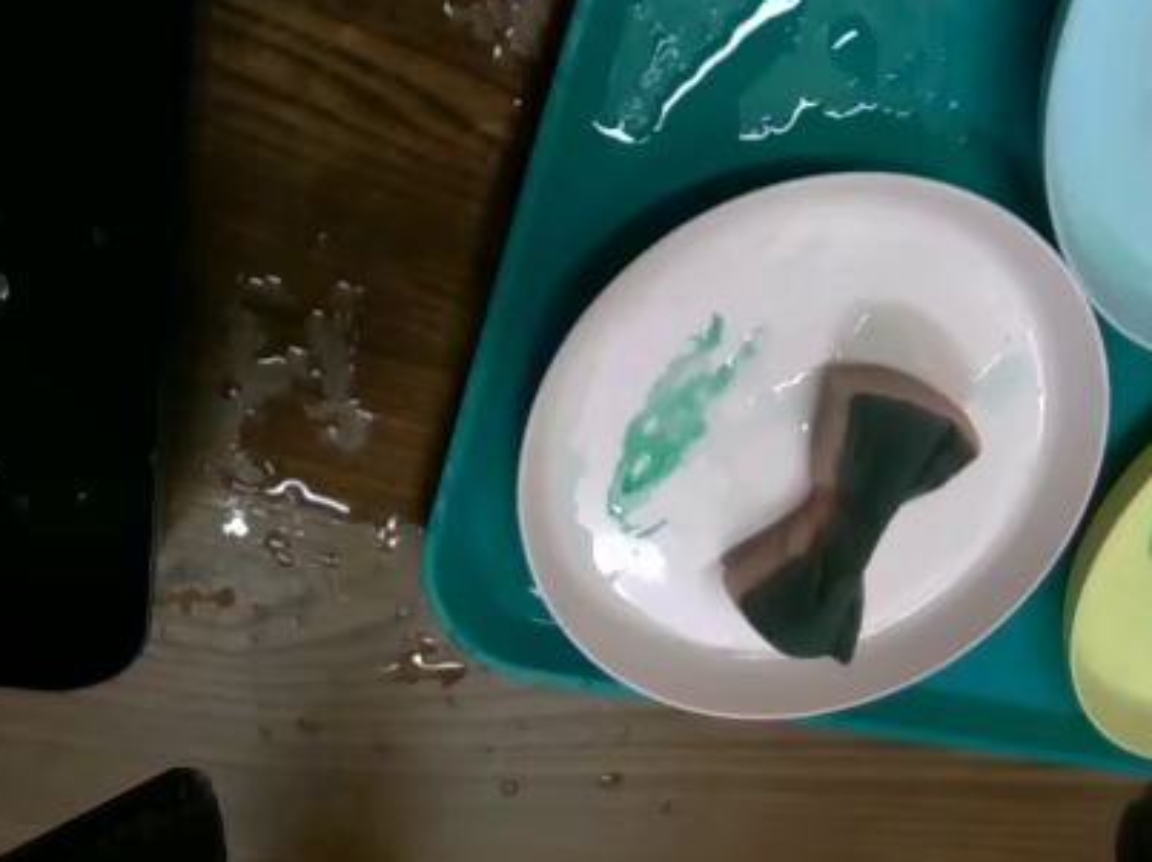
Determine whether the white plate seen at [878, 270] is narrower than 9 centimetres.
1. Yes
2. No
2

